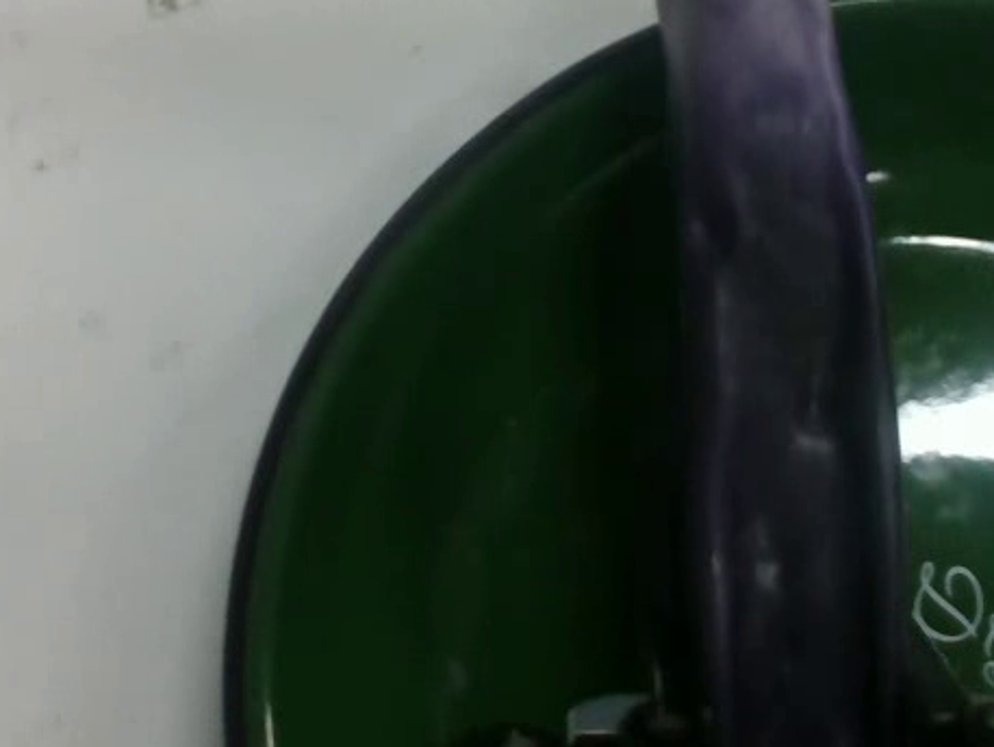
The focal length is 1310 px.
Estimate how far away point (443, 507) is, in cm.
22.1
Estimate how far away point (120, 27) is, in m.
0.26
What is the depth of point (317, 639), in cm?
20.8
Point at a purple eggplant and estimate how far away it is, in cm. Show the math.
Position in the image: (773, 172)
Opposite edges: (687, 407), (893, 397)
Size in pixels = sqrt((893 - 687)^2 + (407 - 397)^2) = 206 px
Physical size: about 2.9 cm
Distance = focal length * physical size / size in pixels = 1310 * 2.9 / 206 = 18.4 cm
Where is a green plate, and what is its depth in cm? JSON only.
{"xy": [456, 552], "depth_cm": 22.2}
